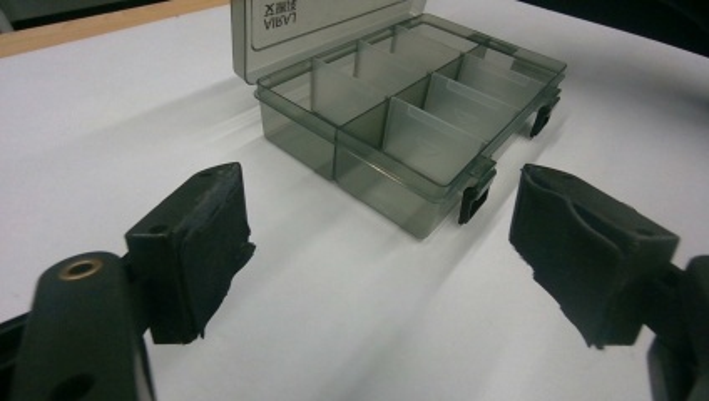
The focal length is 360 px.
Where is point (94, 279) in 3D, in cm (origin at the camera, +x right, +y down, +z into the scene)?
(-4.6, 1.4, 6.3)

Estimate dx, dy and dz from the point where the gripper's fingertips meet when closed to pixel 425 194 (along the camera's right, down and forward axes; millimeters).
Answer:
(23, -5, 55)

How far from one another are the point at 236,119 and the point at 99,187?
3.78 inches

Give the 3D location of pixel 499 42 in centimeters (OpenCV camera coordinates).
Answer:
(11.9, -13.0, 29.6)

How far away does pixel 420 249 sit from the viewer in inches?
7.52

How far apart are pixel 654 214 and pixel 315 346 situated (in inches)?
8.87

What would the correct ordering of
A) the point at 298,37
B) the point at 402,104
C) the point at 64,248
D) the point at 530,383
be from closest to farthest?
the point at 530,383 → the point at 64,248 → the point at 402,104 → the point at 298,37

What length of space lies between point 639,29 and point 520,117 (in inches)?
17.55

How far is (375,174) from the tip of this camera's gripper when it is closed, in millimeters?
78

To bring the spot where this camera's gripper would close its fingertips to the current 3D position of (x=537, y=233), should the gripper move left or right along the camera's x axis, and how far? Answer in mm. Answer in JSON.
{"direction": "right", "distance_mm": 36}

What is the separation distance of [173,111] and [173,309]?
223mm

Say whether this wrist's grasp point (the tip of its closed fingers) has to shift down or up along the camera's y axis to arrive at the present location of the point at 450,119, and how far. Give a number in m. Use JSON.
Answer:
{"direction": "up", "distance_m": 0.058}

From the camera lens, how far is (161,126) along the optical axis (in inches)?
9.57

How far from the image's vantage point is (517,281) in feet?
0.598

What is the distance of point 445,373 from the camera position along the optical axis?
147mm

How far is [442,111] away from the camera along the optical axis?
252 millimetres

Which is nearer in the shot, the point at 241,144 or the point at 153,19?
the point at 241,144

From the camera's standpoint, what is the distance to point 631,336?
7.3cm

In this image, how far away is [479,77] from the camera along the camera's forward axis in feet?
0.898

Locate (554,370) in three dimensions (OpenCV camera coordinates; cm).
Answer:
(8.4, 7.1, 15.2)

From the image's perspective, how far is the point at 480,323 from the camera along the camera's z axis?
0.538ft

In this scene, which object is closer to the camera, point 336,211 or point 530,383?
point 530,383

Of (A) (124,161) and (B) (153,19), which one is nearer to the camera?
(A) (124,161)

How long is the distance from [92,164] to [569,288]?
24.3 centimetres

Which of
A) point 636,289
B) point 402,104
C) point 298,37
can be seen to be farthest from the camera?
point 298,37

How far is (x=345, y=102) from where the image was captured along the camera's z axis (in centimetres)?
23.8

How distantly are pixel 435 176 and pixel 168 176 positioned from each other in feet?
0.518
